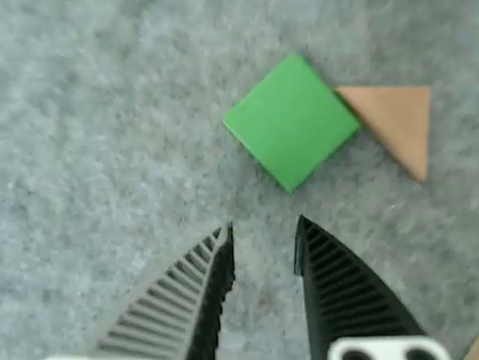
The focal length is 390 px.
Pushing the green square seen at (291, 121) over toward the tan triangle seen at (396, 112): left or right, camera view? right
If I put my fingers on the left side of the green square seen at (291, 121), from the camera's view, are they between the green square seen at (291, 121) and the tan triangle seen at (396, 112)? no
